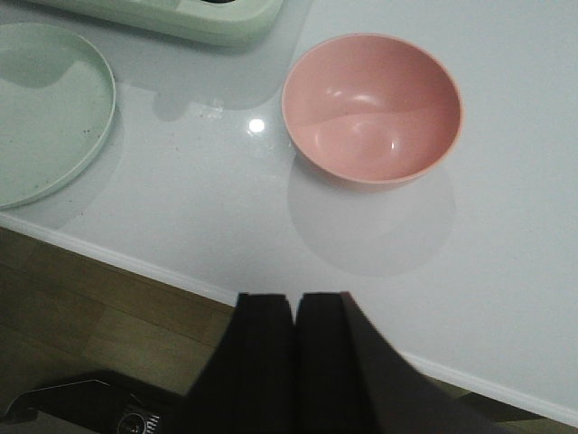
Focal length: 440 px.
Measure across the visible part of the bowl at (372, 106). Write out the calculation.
True size ≈ 13.3 cm
Opposite edges: (282, 103), (461, 114)
Apparent size = √((461 - 282)² + (114 - 103)²) = 179 px
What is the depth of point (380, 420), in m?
0.067
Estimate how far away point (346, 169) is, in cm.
36.0
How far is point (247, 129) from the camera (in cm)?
39.1
